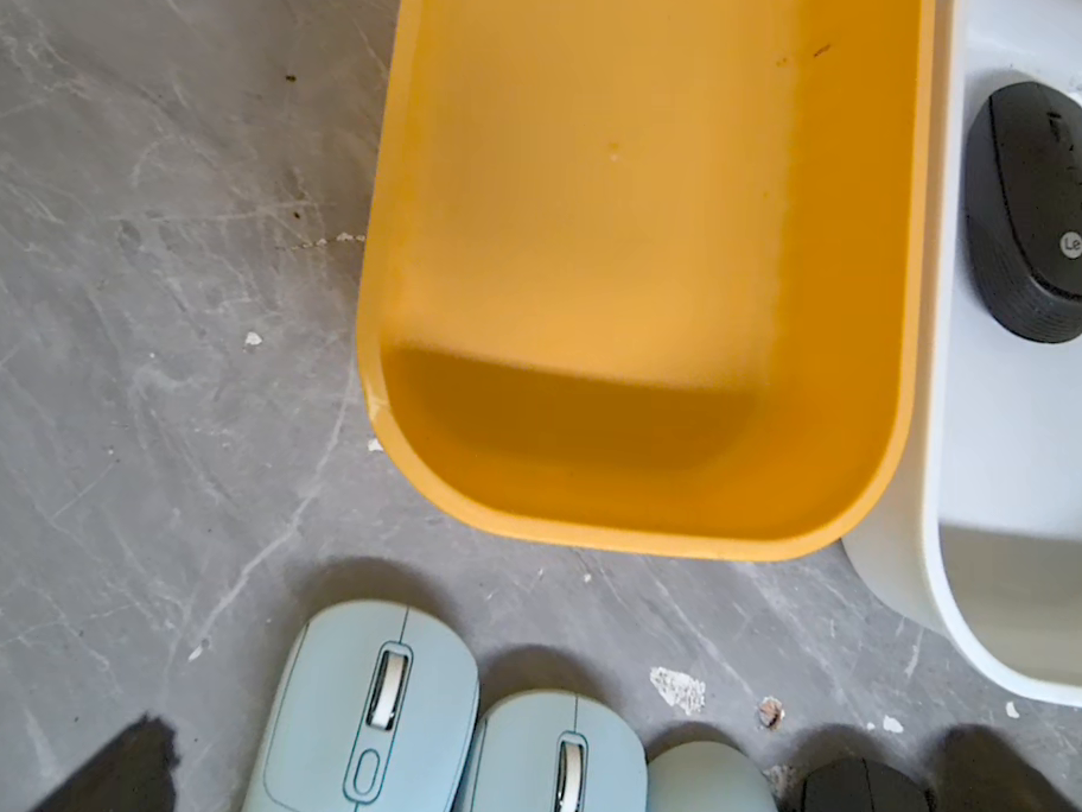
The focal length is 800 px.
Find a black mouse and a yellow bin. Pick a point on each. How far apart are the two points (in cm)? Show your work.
Black mouse: at (1039, 186), depth ≈ 29.5 cm
Yellow bin: at (644, 330), depth ≈ 28.3 cm
Offset in the image plane ≈ 15.6 cm
Depth offset = 29.5 - 28.3 = 1.2 cm
Total distance = √(offset in the image plane² + depth offset²) = √(15.6² + 1.2²) = 15.6 cm
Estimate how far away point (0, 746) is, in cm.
22.5
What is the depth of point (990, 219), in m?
0.294
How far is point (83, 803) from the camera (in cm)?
7.9
